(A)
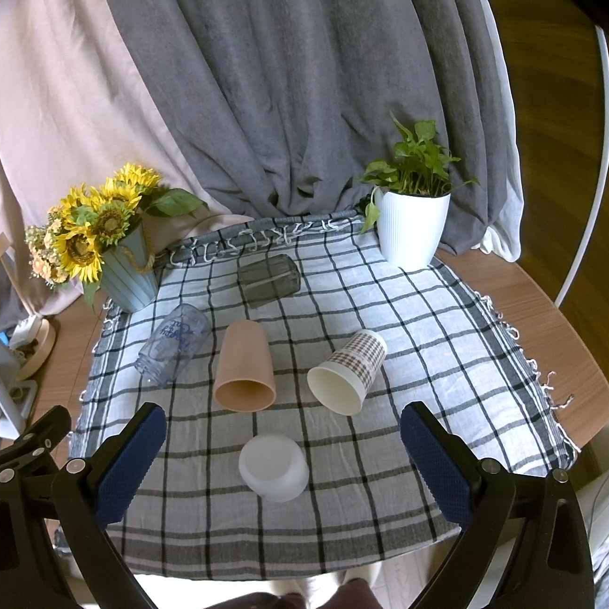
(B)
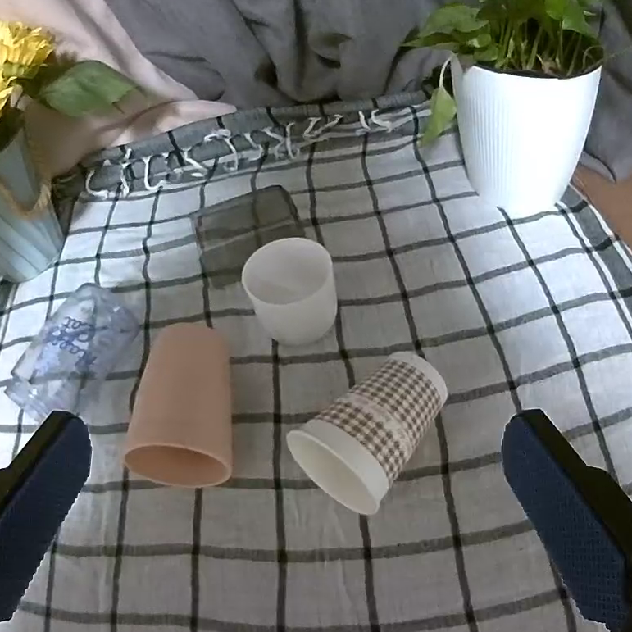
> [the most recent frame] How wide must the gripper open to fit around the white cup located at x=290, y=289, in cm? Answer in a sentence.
The real-world width of the white cup located at x=290, y=289 is close to 6.4 cm.
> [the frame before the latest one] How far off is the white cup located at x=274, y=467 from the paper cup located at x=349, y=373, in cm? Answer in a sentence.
The vector from the paper cup located at x=349, y=373 to the white cup located at x=274, y=467 has a length of 12.4 cm.
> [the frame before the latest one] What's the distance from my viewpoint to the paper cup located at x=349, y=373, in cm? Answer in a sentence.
From where the picture was taken, the paper cup located at x=349, y=373 is about 29.6 cm away.
